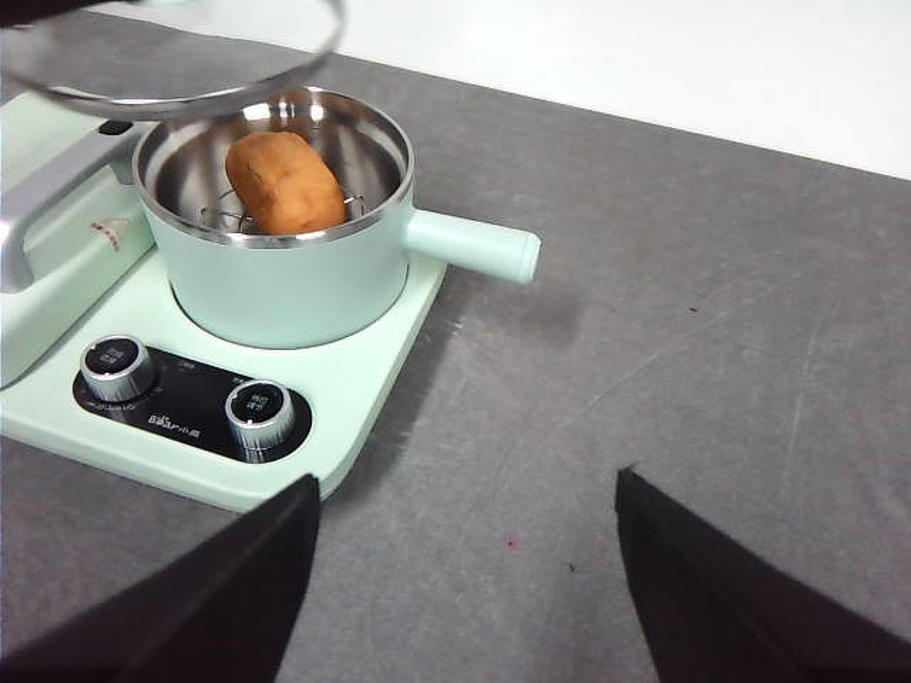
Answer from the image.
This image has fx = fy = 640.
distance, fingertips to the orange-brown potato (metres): 0.29
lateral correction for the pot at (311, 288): left
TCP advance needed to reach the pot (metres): 0.24
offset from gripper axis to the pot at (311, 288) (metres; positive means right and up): (-0.09, -0.03)
